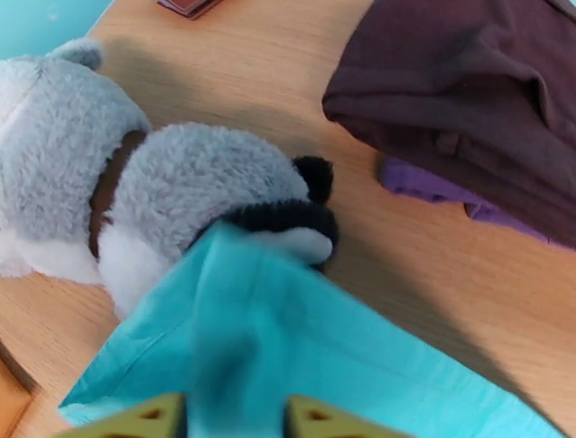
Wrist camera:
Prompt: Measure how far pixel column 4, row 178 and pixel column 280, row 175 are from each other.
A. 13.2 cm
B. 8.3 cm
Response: A

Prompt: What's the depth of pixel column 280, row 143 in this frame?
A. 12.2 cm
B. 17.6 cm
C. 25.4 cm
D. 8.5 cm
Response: C

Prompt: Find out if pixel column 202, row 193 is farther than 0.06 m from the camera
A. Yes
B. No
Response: A

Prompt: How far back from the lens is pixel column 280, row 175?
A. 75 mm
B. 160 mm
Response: B

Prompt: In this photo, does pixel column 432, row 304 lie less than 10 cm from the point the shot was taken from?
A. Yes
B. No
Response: B

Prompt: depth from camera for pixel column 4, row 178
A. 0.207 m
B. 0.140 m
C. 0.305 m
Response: B

